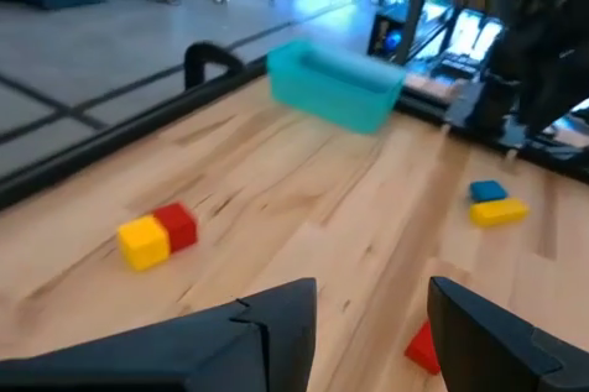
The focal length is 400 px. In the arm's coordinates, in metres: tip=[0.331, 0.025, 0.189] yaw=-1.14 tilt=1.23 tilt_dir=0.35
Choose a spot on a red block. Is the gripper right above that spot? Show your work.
Red block: pixel (176, 218)
Going straight down, the gripper lands: below the image
Error right in the image ≈ -0.119 m
Error up in the image ≈ 0.203 m
Image right, in the arm's axes = (cos(yaw), sin(yaw)) = (cos(-1.14), sin(-1.14)) = (0.418, -0.909)
Image up, in the arm's axes = (-sin(yaw), cos(yaw)) = (0.909, 0.418)
Move = error right × image right + error up × image up = -0.119 × (0.418, -0.909) + 0.203 × (0.909, 0.418) = (0.135, 0.193) m
New position = tip + move = (0.331, 0.025) + (0.135, 0.193) = (0.466, 0.218) m
Distance to move = √(0.135² + 0.193²) = 0.236 m
Lined up (within 0.02 m)? 0.236 ≥ 0.02, so no
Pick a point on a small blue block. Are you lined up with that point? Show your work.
Small blue block: pixel (486, 191)
Going straight down, the gripper lands: below the image
Error right in the image ≈ 0.214 m
Error up in the image ≈ 0.338 m
Image right, in the arm's axes = (cos(yaw), sin(yaw)) = (cos(-1.14), sin(-1.14)) = (0.418, -0.909)
Image up, in the arm's axes = (-sin(yaw), cos(yaw)) = (0.909, 0.418)
Move = error right × image right + error up × image up = 0.214 × (0.418, -0.909) + 0.338 × (0.909, 0.418) = (0.397, -0.053) m
New position = tip + move = (0.331, 0.025) + (0.397, -0.053) = (0.728, -0.028) m
Distance to move = √(0.397² + (-0.053)²) = 0.401 m
Lined up (within 0.02 m)? 0.401 ≥ 0.02, so no
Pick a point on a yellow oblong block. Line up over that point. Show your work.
Yellow oblong block: pixel (506, 210)
Going straight down, the gripper lands: below the image
Error right in the image ≈ 0.235 m
Error up in the image ≈ 0.312 m
Image right, in the arm's axes = (cos(yaw), sin(yaw)) = (cos(-1.14), sin(-1.14)) = (0.418, -0.909)
Image up, in the arm's axes = (-sin(yaw), cos(yaw)) = (0.909, 0.418)
Move = error right × image right + error up × image up = 0.235 × (0.418, -0.909) + 0.312 × (0.909, 0.418) = (0.382, -0.083) m
New position = tip + move = (0.331, 0.025) + (0.382, -0.083) = (0.713, -0.058) m
Distance to move = √(0.382² + (-0.083)²) = 0.391 m
Already lined up (within 0.02 m)? 0.391 ≥ 0.02, so no
